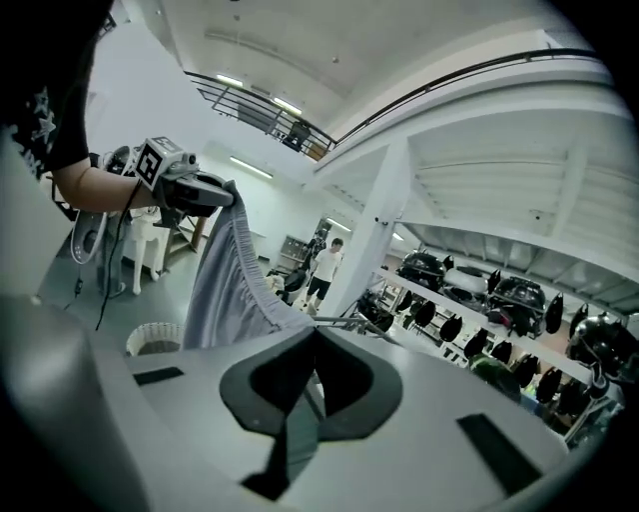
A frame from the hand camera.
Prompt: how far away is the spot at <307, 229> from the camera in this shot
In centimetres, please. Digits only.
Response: 460.4

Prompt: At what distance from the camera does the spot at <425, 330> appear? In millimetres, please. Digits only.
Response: 4317

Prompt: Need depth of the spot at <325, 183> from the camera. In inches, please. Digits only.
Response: 116.0

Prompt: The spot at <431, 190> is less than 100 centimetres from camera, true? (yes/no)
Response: no

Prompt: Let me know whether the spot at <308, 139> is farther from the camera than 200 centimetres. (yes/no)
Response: yes

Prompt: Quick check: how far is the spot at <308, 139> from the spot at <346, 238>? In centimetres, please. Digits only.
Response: 351.2

